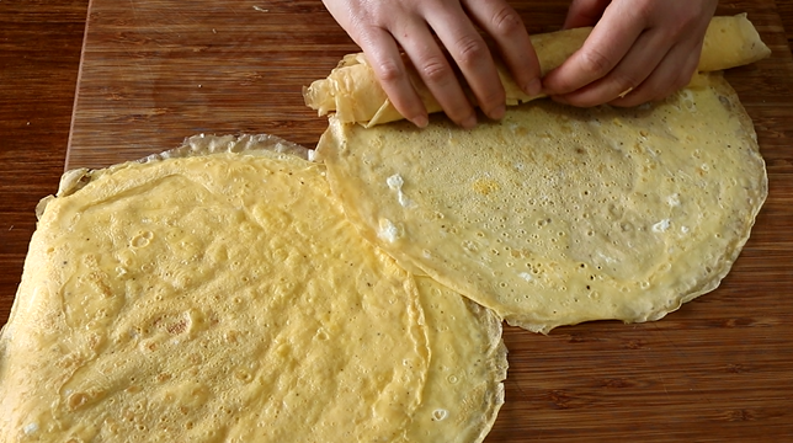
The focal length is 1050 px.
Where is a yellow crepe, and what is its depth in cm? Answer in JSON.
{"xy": [551, 54], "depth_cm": 62.2}
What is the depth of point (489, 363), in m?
0.563
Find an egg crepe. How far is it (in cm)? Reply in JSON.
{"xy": [562, 203], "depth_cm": 60.4}
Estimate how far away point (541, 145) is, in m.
0.622
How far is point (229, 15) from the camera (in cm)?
67.8
